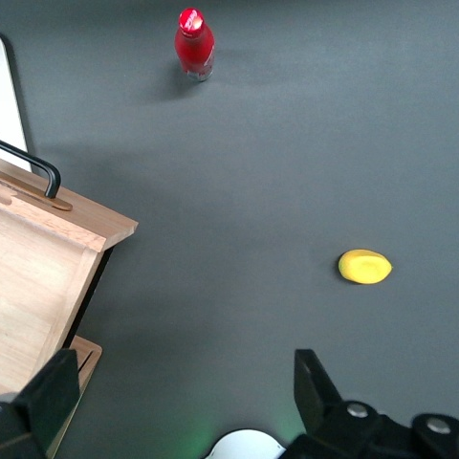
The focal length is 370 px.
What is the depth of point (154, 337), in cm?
67.0
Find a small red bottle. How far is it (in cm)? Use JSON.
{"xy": [193, 35], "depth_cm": 42.3}
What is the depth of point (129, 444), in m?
0.71
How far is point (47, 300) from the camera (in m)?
0.44
